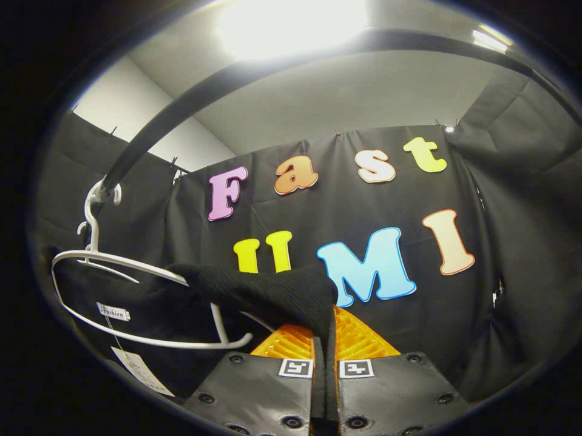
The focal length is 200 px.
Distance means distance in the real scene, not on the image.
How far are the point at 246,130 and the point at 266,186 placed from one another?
196.2cm

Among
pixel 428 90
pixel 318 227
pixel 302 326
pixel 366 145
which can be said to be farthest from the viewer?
pixel 428 90

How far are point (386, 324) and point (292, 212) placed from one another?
25.96 inches

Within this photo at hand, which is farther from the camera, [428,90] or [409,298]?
[428,90]

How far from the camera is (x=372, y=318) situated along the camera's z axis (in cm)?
56.5

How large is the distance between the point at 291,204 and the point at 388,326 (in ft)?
2.355

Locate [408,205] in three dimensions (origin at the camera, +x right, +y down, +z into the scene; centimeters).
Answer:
(48.2, -6.4, 69.6)

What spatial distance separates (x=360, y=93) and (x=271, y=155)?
1.605 metres

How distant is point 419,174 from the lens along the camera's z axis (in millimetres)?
746

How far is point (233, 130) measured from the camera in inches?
95.69

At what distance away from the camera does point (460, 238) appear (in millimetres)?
543

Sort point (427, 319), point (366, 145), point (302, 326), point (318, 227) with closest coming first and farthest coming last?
point (302, 326) < point (427, 319) < point (318, 227) < point (366, 145)

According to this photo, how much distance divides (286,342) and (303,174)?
94.6 centimetres

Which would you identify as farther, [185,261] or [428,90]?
[428,90]

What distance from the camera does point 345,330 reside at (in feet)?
0.294

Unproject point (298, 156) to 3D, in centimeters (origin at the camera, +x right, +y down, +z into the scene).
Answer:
(3.4, -39.7, 105.1)

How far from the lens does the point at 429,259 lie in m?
0.569

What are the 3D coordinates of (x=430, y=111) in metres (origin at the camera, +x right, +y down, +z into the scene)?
(1.737, -1.650, 1.699)

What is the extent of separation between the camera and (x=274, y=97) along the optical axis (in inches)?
74.60

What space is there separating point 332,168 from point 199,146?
215.4cm

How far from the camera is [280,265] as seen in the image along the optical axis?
778 mm

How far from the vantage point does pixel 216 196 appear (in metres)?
1.064

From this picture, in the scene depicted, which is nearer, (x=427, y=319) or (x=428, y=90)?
(x=427, y=319)
